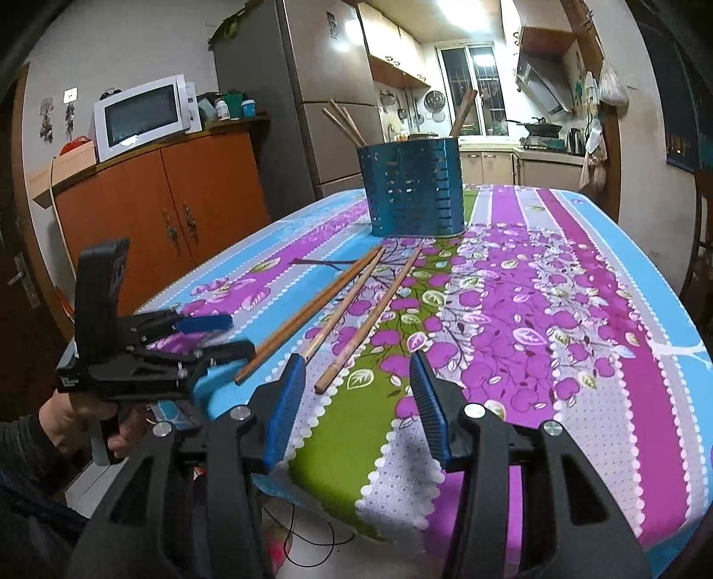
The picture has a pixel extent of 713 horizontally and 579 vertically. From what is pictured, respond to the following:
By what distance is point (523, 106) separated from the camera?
2249 mm

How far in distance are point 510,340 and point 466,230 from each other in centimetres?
24.3

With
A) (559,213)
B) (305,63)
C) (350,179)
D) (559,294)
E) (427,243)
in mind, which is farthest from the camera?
(350,179)

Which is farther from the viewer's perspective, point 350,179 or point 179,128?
point 350,179

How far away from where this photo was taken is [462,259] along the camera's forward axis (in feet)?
0.992

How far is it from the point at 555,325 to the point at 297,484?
0.707ft

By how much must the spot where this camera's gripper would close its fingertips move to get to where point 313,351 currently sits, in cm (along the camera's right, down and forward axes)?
(-3.6, 0.8, 8.0)

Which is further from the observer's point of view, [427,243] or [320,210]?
[320,210]

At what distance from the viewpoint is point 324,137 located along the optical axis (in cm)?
97.0

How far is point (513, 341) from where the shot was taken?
0.177 metres

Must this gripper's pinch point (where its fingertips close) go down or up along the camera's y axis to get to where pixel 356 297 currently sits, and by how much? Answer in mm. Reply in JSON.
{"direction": "up", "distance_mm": 34}

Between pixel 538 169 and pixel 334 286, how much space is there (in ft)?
5.396

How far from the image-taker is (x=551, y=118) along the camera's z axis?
5.679 feet

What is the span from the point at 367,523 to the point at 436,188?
0.358 metres

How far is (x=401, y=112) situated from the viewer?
9.102 feet

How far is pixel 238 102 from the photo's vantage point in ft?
2.774

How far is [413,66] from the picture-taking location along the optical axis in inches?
85.13

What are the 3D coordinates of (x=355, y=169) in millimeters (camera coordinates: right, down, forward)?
(-12, -568, 1147)

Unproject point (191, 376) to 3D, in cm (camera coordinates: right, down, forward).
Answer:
(-11.1, 5.5, 15.3)

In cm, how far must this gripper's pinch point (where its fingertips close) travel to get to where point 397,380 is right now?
5.5

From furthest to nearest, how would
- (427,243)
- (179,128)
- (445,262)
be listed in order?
(179,128) > (427,243) > (445,262)

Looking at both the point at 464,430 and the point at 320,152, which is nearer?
the point at 464,430

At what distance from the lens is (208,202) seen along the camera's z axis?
2.855ft

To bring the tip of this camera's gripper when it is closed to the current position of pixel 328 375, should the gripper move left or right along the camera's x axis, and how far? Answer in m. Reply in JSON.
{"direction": "left", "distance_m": 0.021}

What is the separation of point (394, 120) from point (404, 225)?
9.752ft

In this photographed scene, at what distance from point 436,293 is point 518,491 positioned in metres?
0.190

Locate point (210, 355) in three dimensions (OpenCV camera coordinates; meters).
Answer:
(-0.110, 0.045, 0.180)
